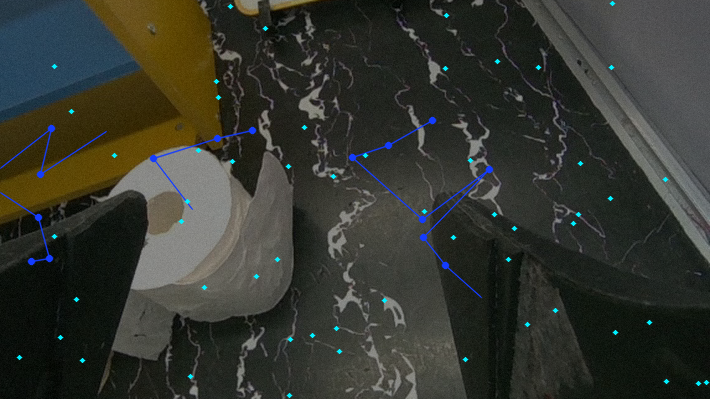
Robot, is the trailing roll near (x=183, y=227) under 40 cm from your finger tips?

yes

